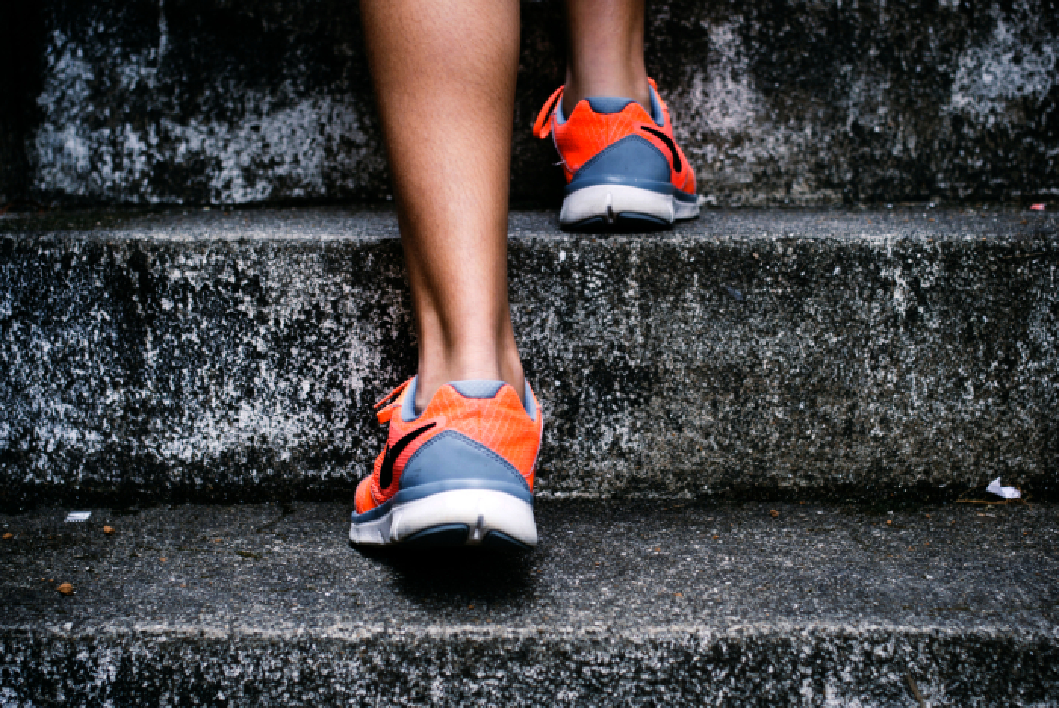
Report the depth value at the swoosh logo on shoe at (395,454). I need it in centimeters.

Looks like 44.8 cm.

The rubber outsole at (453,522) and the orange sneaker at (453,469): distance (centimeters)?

They're about 2.8 cm apart.

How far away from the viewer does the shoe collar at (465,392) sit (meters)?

It's roughly 0.442 m from the lens.

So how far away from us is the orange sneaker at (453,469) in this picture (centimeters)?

Estimated at 42.3 cm.

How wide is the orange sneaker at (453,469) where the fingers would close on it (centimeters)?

Approximately 10.3 cm.

